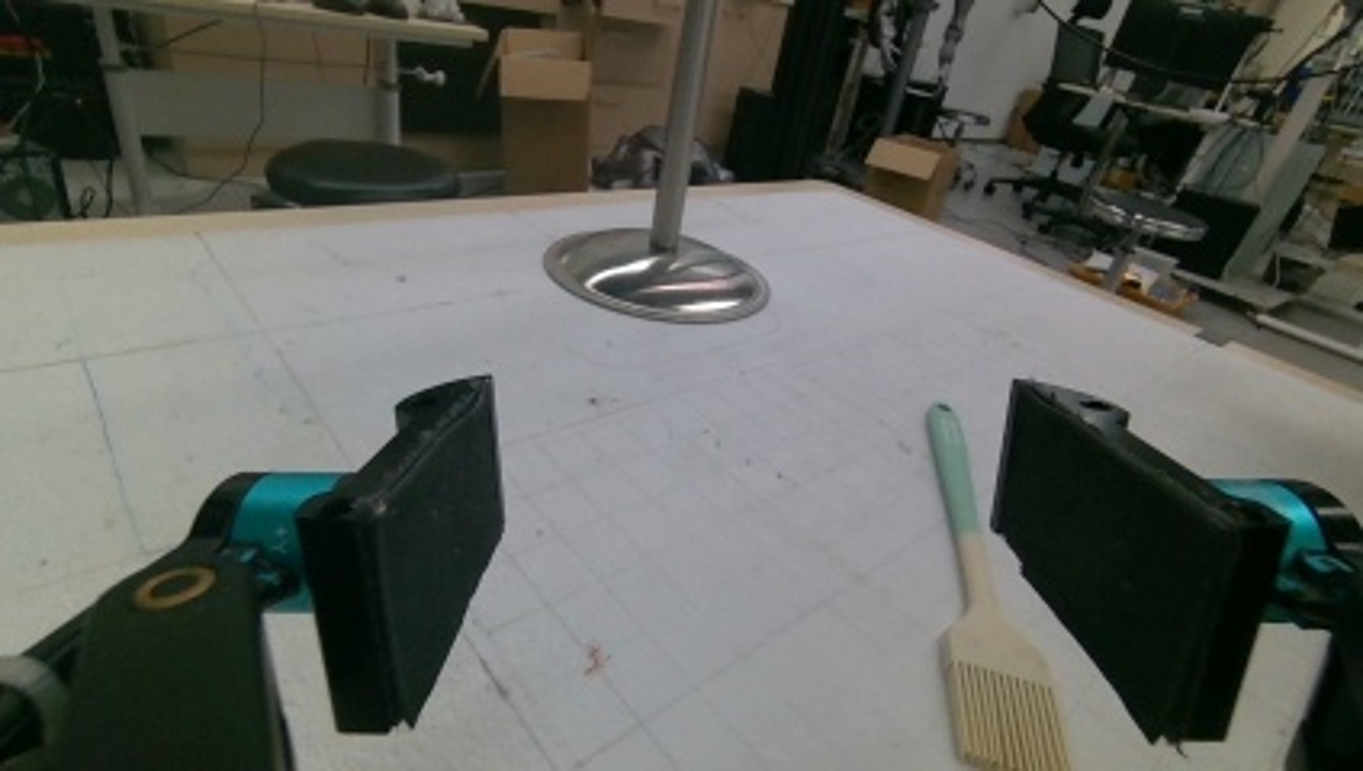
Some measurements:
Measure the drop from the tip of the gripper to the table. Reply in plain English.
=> The tips are 111 millimetres up.
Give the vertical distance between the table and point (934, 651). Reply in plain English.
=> Its height is 0 millimetres.
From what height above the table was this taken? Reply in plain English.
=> It's 172 millimetres up.
